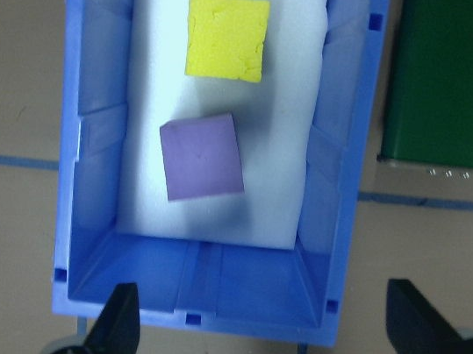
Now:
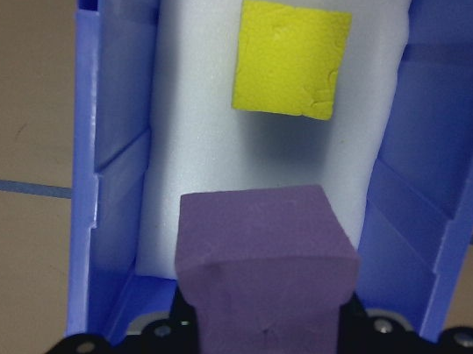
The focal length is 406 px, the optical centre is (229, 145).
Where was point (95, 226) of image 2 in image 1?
[78, 160]
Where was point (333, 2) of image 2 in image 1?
[267, 0]
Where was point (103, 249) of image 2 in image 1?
[86, 185]
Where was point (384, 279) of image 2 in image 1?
[314, 213]
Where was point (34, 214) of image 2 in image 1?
[31, 185]
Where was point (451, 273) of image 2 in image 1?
[349, 188]
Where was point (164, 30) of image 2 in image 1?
[137, 24]
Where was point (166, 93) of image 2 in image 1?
[139, 74]
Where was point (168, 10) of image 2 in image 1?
[140, 8]
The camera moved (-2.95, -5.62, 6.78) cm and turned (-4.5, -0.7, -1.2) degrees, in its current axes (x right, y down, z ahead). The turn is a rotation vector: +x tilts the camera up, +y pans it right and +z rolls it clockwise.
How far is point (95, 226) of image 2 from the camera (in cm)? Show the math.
In image 1: (78, 160)
Lens distortion: small
Without the rotation = (78, 160) rotated by (4.5, 0.7, 1.2) degrees = (84, 125)
Disparity in y = 125 - 226 = -101 px
Pixels from centre = 125 - 145 = -20 px
Depth = (focal length * move down - pixels from centre * move ahead) / disparity = (406 * (-5.62) - (-20) * 6.78) / (-101) = (-2281.72 - (-135.6)) / (-101) = -2146.12 / (-101) = 21.2 cm
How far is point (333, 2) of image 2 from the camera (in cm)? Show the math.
In image 1: (267, 0)
Lens distortion: small
Without the rotation = (267, 0) rotated by (4.5, 0.7, 1.2) degrees = (277, -36)
Disparity in x = 277 - 333 = -56 px
Pixels from centre = 277 - 229 = 48 px
Depth = (focal length * move right - pixels from centre * move ahead) / disparity = (406 * (-2.95) - 48 * 6.78) / (-56) = (-1197.7 - 325.44) / (-56) = -1523.14 / (-56) = 27.2 cm
